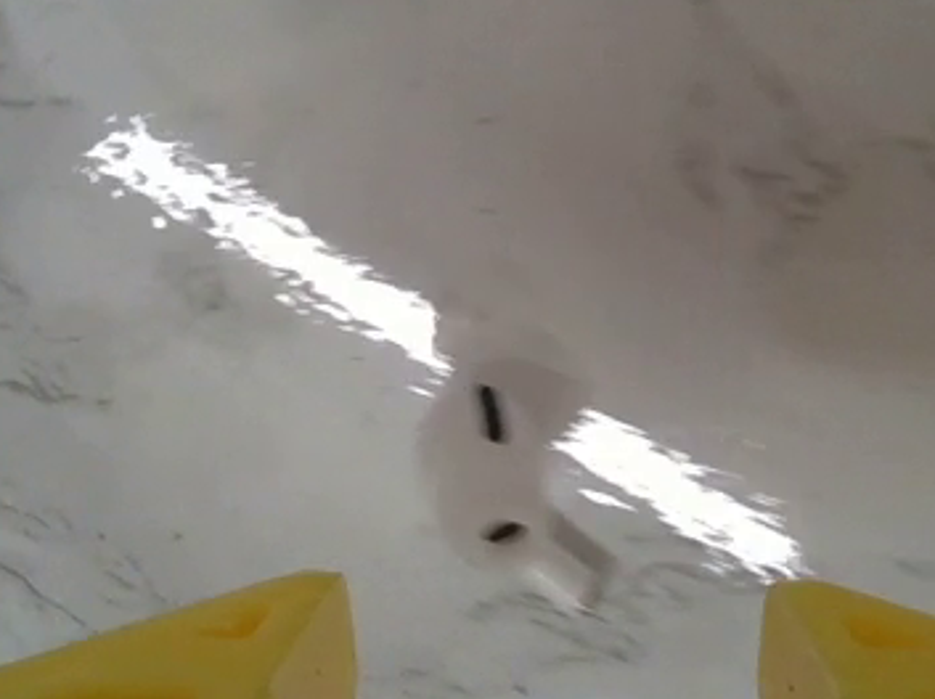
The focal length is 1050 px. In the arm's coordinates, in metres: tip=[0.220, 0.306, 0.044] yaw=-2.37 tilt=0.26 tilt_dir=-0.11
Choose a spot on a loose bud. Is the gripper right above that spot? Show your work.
Loose bud: pixel (501, 480)
Going straight down, the gripper lands at: (608, 445)
Offset right in the image ~ -0.013 m
Offset up in the image ~ -0.007 m
Image right, in the arm's axes = (cos(yaw), sin(yaw)) = (cos(-2.37), sin(-2.37)) = (-0.717, -0.697)
Image up, in the arm's axes = (-sin(yaw), cos(yaw)) = (0.697, -0.717)
Move = offset right * image right + offset up * image up = -0.013 * (-0.717, -0.697) + (-0.007) * (0.697, -0.717) = (0.004, 0.014) m
New position = tip + move = (0.220, 0.306) + (0.004, 0.014) = (0.224, 0.320) m
Length of the move = sqrt(0.004**2 + 0.014**2) = 0.015 m
Lined up (within 0.02 m)? 0.015 < 0.02, so yes
